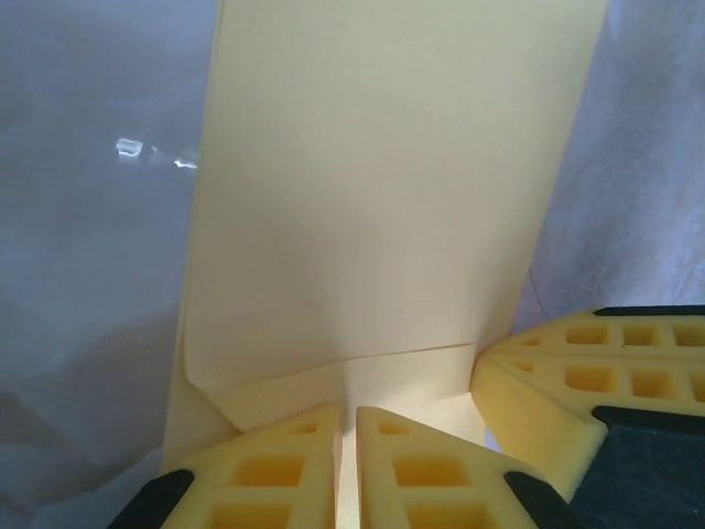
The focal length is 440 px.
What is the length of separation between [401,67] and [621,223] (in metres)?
0.121

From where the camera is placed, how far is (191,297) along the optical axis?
2.60 inches

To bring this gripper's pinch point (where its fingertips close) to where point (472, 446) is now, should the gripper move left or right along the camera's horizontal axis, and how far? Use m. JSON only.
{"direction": "right", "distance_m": 0.020}

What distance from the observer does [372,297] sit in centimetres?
9.0

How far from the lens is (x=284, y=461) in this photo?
71mm

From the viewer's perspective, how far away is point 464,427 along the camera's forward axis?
0.424 ft

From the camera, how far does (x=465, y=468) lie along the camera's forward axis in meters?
0.067

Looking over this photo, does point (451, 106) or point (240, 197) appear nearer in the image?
point (240, 197)

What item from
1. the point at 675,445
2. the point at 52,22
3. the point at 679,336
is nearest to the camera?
the point at 52,22

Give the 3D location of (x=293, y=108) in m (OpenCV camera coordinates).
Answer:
(-0.008, -0.025, 0.067)

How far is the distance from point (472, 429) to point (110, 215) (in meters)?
0.118

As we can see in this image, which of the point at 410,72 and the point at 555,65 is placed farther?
the point at 555,65

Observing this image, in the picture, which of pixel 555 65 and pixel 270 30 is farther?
pixel 555 65

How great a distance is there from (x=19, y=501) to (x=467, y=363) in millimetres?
100

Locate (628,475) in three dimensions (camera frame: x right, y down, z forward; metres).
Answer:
(0.052, 0.038, 0.078)

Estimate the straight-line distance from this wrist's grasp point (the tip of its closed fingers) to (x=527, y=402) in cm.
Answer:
4.0

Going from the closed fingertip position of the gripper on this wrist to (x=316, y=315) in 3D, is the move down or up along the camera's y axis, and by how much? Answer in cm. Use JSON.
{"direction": "up", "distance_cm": 2.5}

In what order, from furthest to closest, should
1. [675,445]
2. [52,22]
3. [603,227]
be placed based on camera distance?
[603,227]
[675,445]
[52,22]

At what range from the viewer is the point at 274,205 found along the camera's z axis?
70 millimetres

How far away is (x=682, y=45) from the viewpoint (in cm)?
14.3

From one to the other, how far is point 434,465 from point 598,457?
0.034m

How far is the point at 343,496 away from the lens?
0.339ft

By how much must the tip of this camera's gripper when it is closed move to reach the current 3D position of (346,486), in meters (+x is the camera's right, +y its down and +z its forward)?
(-0.001, 0.018, 0.009)

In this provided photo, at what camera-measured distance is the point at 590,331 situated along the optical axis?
112 millimetres

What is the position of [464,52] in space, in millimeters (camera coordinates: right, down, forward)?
(23, -43, 85)
